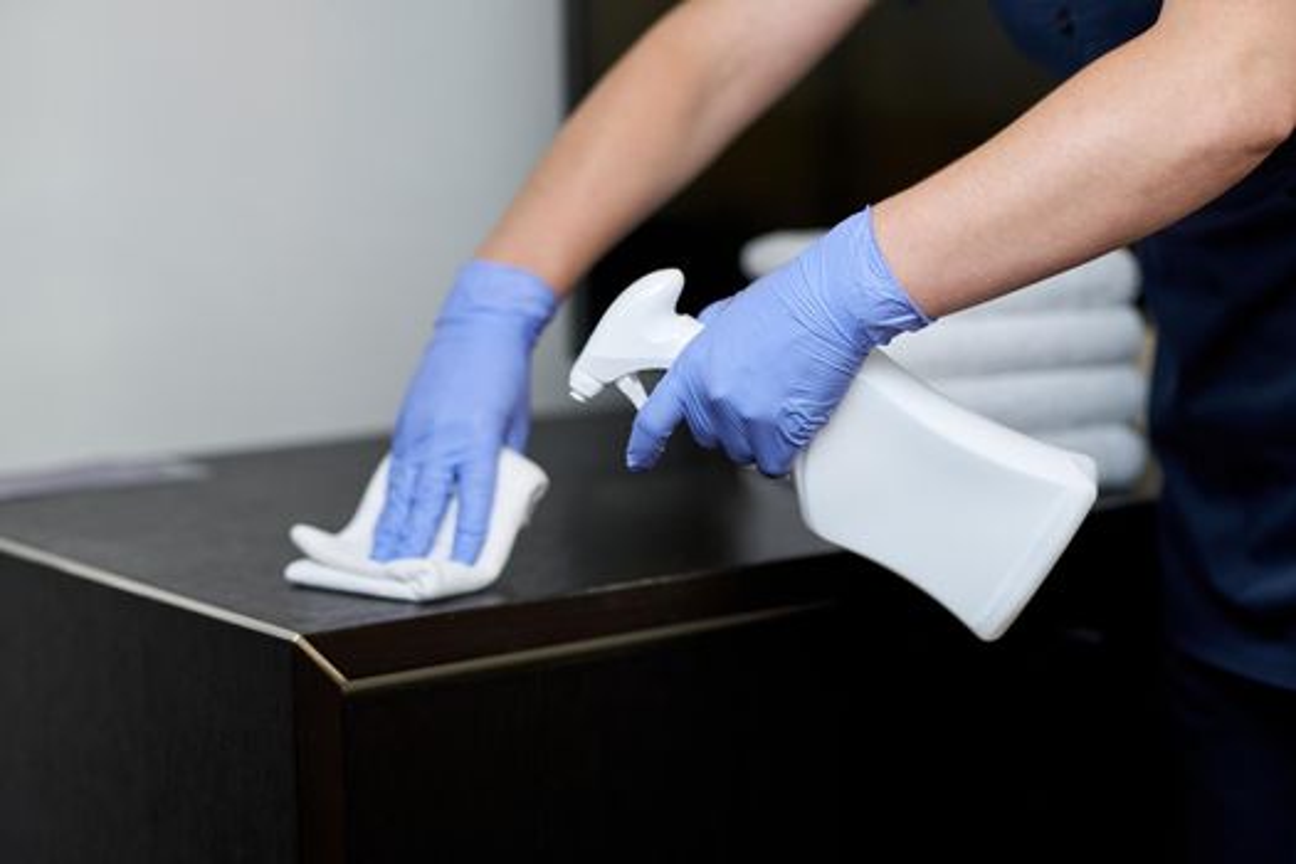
Query: Need the white spray bottle located at (889, 467)'s length. (in m) Just the number.
Result: 0.28
Query: Looking at the white spray bottle located at (889, 467), how wide is it (m)? Just the number.
Result: 0.10
Query: In this image, is the blue nitrile glove located at (462, 411) narrower than 0.045 metres? True or false?
Result: False
